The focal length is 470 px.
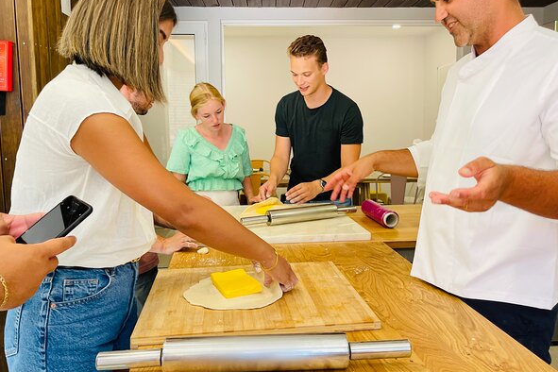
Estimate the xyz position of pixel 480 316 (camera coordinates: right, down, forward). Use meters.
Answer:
(0.45, 0.29, 1.06)

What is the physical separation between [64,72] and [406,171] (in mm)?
1124

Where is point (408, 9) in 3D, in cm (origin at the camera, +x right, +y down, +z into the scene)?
(127, -173, 460)

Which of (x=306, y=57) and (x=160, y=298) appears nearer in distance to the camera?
(x=160, y=298)

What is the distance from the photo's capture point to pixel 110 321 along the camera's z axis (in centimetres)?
107

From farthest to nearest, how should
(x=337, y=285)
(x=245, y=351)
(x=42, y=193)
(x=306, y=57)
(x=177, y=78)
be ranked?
(x=177, y=78)
(x=306, y=57)
(x=337, y=285)
(x=42, y=193)
(x=245, y=351)

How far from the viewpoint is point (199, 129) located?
282 cm

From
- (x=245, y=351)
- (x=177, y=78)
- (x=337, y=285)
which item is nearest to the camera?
(x=245, y=351)

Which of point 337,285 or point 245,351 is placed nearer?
point 245,351

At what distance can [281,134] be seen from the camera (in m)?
2.85

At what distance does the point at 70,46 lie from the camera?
1051mm

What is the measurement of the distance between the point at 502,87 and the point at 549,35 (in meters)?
0.16

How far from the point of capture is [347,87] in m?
7.80

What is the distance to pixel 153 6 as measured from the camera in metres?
1.07

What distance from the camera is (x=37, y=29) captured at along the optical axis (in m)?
2.43

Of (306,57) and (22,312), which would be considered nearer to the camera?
(22,312)

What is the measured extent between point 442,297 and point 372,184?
6.68 metres

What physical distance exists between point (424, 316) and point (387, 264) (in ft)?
1.32

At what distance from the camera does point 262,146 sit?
25.3 ft

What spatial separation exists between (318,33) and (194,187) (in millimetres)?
5317

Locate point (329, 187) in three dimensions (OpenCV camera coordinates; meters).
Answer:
(0.18, 0.01, 1.72)

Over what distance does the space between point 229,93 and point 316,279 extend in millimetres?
6819

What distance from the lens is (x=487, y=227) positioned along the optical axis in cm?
114
